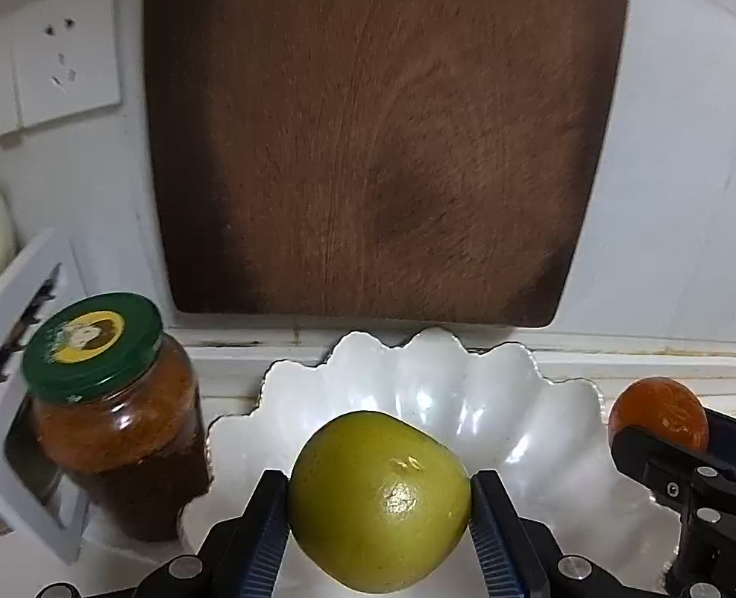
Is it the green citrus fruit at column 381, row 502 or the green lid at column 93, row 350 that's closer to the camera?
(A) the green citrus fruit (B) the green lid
A

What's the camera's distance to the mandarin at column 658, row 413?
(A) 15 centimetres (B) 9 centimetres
A

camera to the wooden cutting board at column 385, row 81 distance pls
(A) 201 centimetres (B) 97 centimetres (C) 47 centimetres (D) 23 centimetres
D

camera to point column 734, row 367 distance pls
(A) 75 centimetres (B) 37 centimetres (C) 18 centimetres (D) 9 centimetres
B

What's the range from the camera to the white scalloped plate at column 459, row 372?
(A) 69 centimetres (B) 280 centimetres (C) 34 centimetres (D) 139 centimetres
C

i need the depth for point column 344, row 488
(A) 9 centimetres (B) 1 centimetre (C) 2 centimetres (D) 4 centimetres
A

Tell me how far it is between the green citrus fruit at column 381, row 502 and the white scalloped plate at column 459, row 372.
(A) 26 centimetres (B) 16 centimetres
A

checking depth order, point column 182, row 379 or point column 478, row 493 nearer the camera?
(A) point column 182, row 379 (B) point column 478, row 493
B

